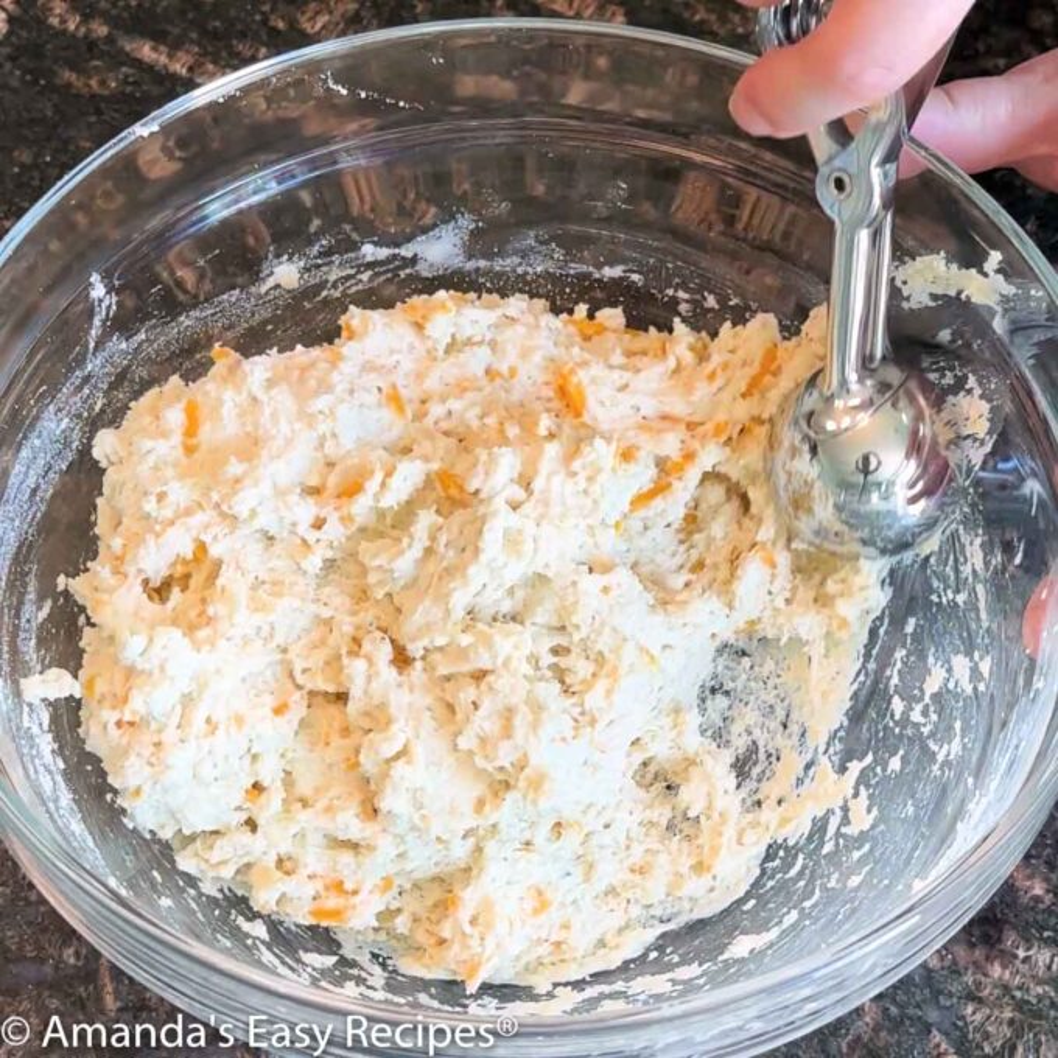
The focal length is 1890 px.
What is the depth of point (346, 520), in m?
0.440
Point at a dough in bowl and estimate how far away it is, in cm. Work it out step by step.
Position in the image: (470, 629)
Edge pixels: (91, 616), (862, 641)
Span in the image = sqrt((862 - 91)^2 + (641 - 616)^2) = 771 px
Physical span ≈ 18.0 cm
Distance from the camera = focal length * physical span / span in the image = 1890 * 18.0 / 771 = 44.1 cm
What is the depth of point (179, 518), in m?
0.436
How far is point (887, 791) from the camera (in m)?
0.449
